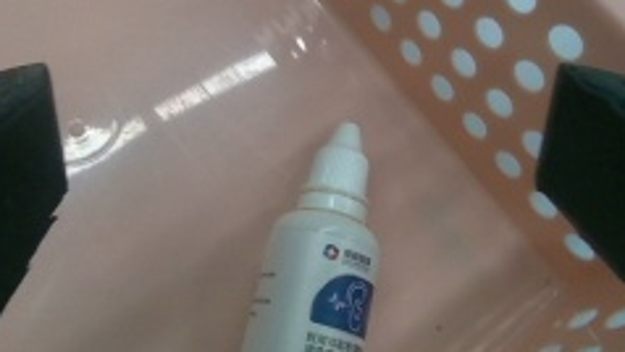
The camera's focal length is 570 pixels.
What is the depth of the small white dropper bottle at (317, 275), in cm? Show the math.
True size ≈ 2.9 cm
Edge pixels: (263, 264), (374, 288)
Apparent size = √((374 - 263)² + (288 - 264)²) = 114 px
Distance from the camera = focal length · true size / apparent size = 570 · 2.9 / 114 = 14.5 cm
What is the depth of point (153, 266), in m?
0.17
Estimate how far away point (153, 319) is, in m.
0.16
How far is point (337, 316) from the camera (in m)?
0.14
